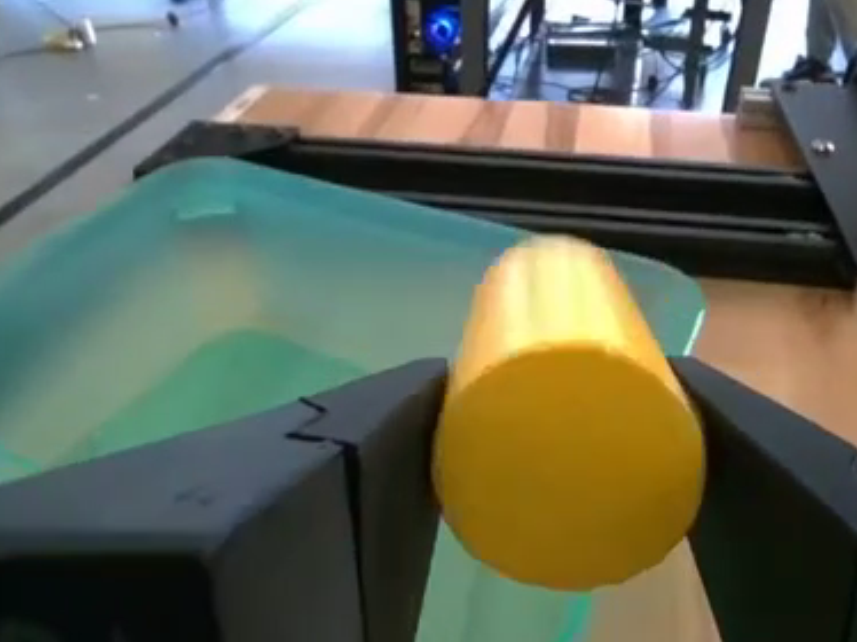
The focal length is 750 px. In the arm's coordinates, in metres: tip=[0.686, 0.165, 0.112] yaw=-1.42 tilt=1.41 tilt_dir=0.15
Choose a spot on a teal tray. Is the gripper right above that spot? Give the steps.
Teal tray: at (255, 283)
Spot straight below the gripper: (557, 394)
Offset right in the image ≈ -0.094 m
Offset up in the image ≈ 0.141 m
Image right, in the arm's axes = (cos(yaw), sin(yaw)) = (cos(-1.42), sin(-1.42)) = (0.150, -0.989)
Image up, in the arm's axes = (-sin(yaw), cos(yaw)) = (0.989, 0.150)
Move = offset right × image right + offset up × image up = -0.094 × (0.150, -0.989) + 0.141 × (0.989, 0.150) = (0.125, 0.114) m
Target = tip + move = (0.686, 0.165) + (0.125, 0.114) = (0.811, 0.279) m
Distance to move = √(0.125² + 0.114²) = 0.169 m
Lined up (within 0.02 m)? 0.169 ≥ 0.02, so no
